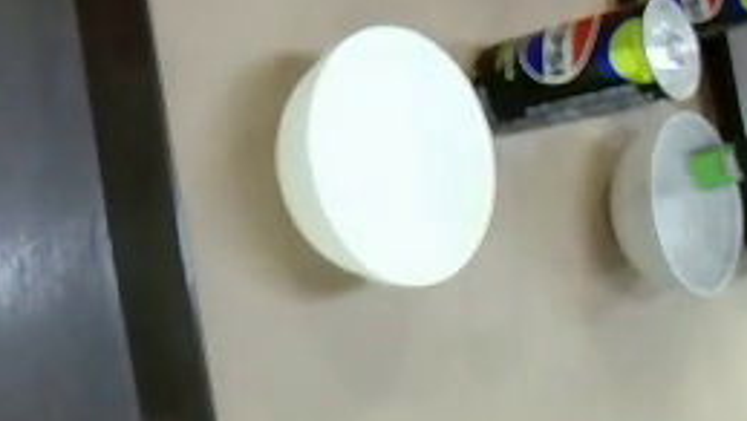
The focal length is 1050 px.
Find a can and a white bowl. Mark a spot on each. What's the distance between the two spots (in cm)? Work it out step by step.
Can: pixel (612, 61), depth ≈ 48.6 cm
White bowl: pixel (387, 136), depth ≈ 44.5 cm
Gap in the image plane ≈ 11.9 cm
Depth gap = 48.6 - 44.5 = 4.1 cm
Total distance = √(gap in the image plane² + depth gap²) = √(11.9² + 4.1²) = 12.6 cm
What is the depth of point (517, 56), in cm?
53.4
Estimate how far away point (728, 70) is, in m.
0.74
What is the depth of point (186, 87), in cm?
43.5
